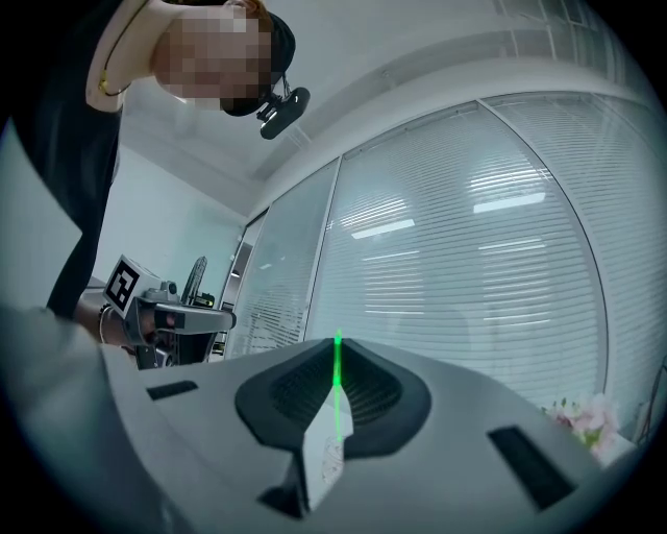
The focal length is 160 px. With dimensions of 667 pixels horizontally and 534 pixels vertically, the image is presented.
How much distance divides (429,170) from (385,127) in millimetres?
643

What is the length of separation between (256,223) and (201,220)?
31.44 inches

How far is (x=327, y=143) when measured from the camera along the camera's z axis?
1415 mm

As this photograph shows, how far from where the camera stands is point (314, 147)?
1.615m

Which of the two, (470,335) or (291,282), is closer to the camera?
(470,335)

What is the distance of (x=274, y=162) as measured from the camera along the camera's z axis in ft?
7.327

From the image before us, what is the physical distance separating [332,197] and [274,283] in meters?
0.684

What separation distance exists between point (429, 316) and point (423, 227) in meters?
0.320

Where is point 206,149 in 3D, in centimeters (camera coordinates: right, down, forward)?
(-206.0, -183.3, 174.9)

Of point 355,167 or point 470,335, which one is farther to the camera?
point 355,167

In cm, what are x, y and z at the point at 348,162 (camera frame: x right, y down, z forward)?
(9.1, -76.3, 105.1)

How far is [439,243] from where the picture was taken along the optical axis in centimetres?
48.6

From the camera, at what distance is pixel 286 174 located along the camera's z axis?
1.823m

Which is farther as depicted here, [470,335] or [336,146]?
[336,146]

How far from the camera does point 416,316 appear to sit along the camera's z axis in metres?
0.457

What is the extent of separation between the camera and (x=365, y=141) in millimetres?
978

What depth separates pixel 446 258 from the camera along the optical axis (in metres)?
0.457
